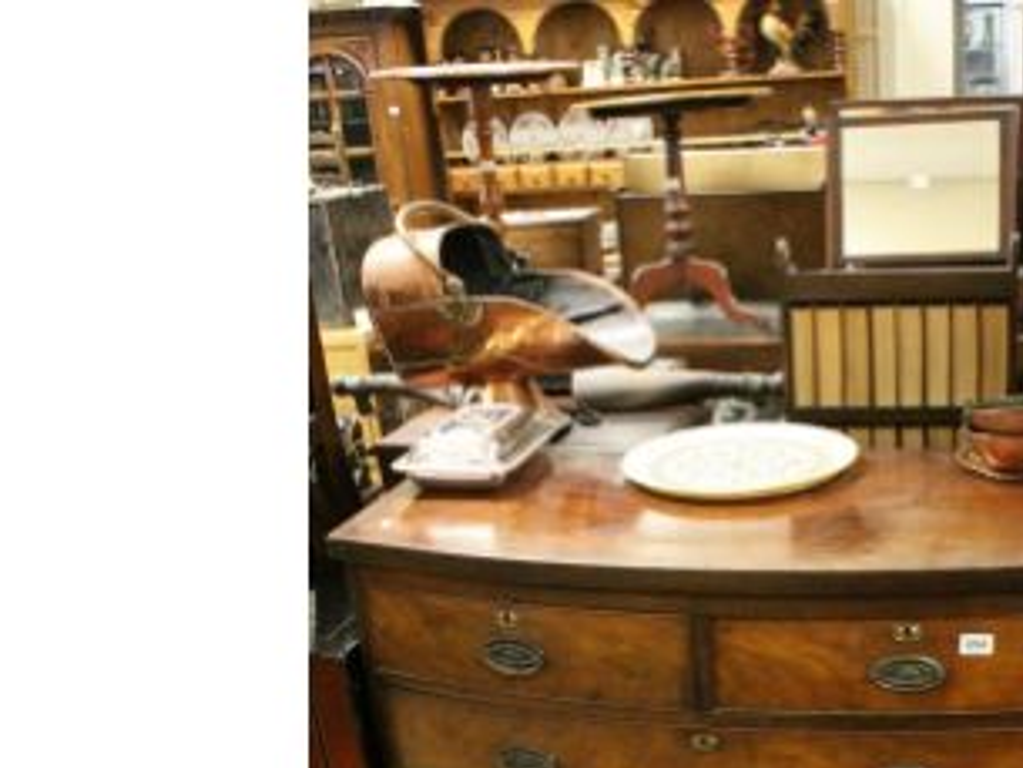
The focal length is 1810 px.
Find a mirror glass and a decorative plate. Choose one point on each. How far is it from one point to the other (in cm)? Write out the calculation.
Mirror glass: pixel (924, 189), depth ≈ 343.5 cm
Decorative plate: pixel (739, 461), depth ≈ 267.6 cm
Difference in the image plane ≈ 68.8 cm
Depth difference = 343.5 - 267.6 = 75.9 cm
Total distance = √(difference in the image plane² + depth difference²) = √(68.8² + 75.9²) = 102.4 cm
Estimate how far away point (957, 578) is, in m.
2.342
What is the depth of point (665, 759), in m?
2.569
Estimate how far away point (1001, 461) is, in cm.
256.9
